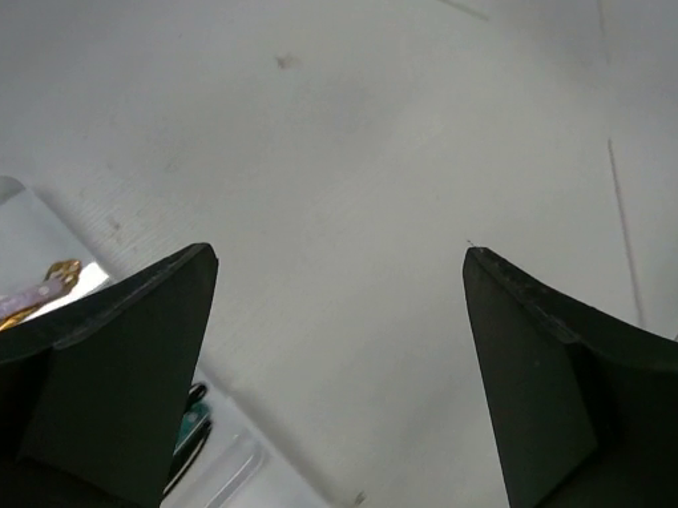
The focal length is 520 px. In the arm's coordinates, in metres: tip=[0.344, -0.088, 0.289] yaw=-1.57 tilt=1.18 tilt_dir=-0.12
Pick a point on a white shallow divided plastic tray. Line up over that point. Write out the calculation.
White shallow divided plastic tray: at (238, 471)
Spot straight below the gripper: (256, 311)
Offset right in the image ≈ -0.007 m
Offset up in the image ≈ -0.113 m
Image right, in the arm's axes = (cos(yaw), sin(yaw)) = (cos(-1.57), sin(-1.57)) = (0.001, -1.000)
Image up, in the arm's axes = (-sin(yaw), cos(yaw)) = (1.000, 0.001)
Move = offset right * image right + offset up * image up = -0.007 * (0.001, -1.000) + (-0.113) * (1.000, 0.001) = (-0.113, 0.007) m
New position = tip + move = (0.344, -0.088) + (-0.113, 0.007) = (0.231, -0.081) m
Distance to move = sqrt((-0.113)^2 + 0.007^2) = 0.113 m
Already lined up (within 0.02 m)? 0.113 >= 0.02, so no
